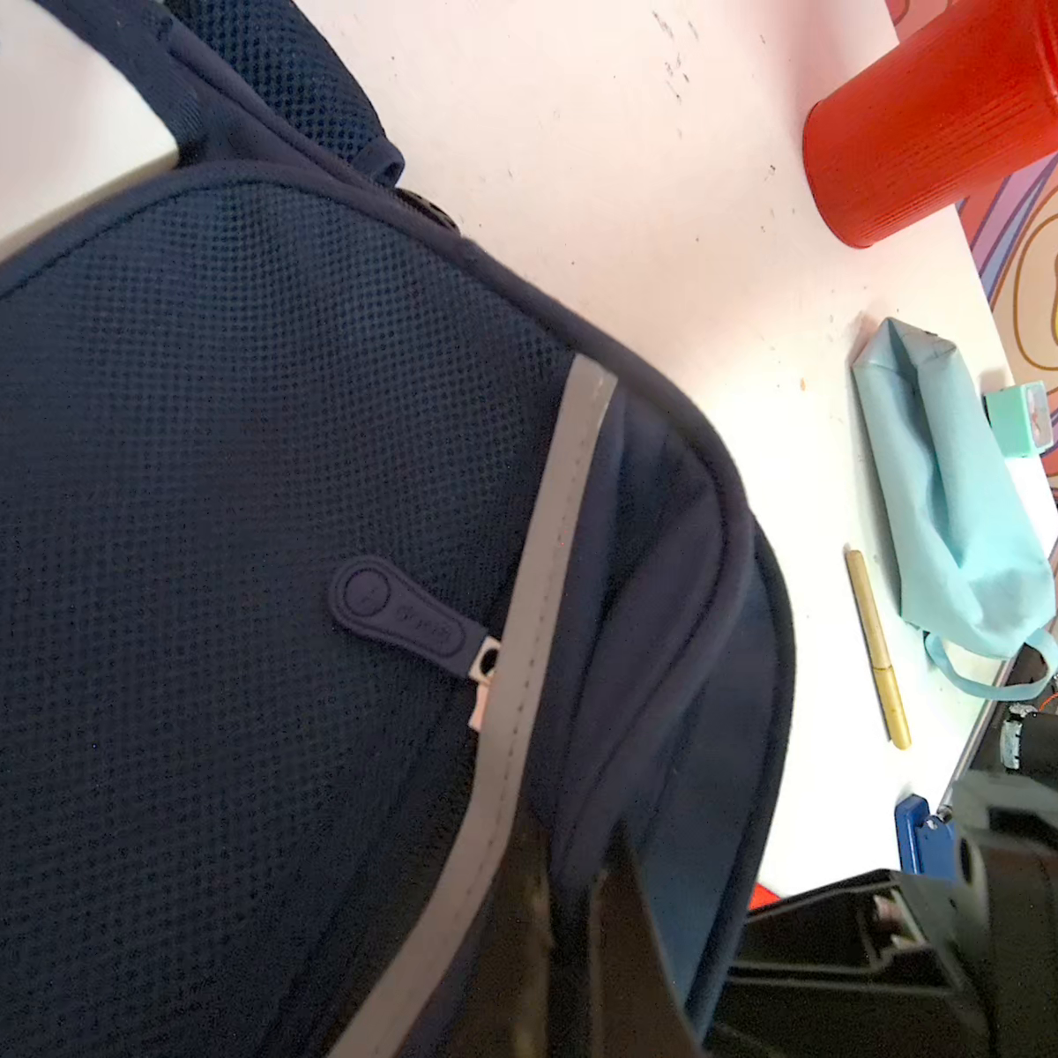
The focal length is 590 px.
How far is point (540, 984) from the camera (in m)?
0.064
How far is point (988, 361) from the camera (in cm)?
56.1
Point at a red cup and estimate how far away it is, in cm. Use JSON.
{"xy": [1009, 78], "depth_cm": 32.7}
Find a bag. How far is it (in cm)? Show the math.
Pixel: (968, 548)
Opposite edges: (889, 523), (1017, 498)
Size in the image = √((1017 − 889)² + (523 − 498)²) = 130 px
Physical size ≈ 9.2 cm
Depth = focal length × physical size / size in the image = 590 × 9.2 / 130 = 41.8 cm
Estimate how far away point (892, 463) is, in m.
0.423
